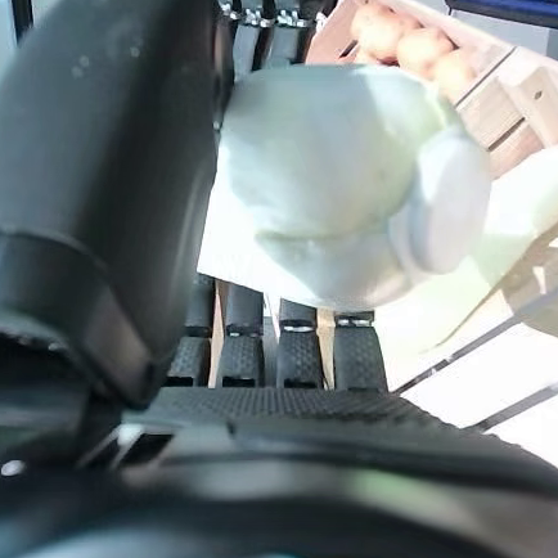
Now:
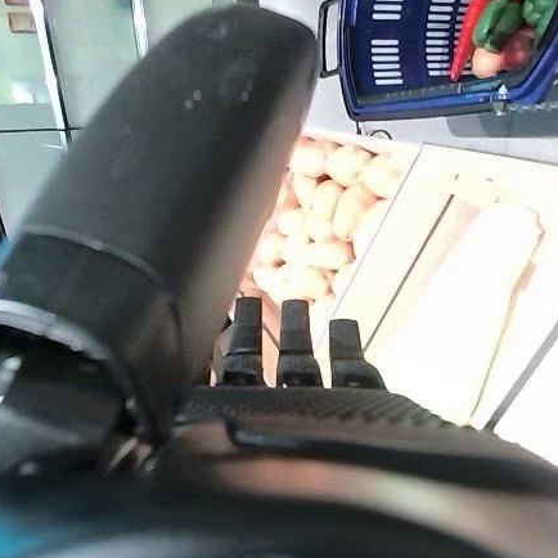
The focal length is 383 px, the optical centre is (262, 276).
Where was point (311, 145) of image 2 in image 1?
[390, 18]
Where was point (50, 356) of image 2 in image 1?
on the gripper
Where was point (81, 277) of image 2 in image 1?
on the gripper
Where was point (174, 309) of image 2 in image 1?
on the gripper
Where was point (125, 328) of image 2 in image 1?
on the gripper
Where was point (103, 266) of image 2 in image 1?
on the gripper
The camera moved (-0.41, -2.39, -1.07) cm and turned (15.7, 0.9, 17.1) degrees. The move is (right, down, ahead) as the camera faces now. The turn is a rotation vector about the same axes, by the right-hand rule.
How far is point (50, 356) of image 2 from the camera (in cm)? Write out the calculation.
In image 1: it moves with the camera, so can't triangulate
Depth ≈ 5.2 cm
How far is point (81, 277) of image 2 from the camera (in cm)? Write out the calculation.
In image 1: it moves with the camera, so can't triangulate
Depth ≈ 5.1 cm
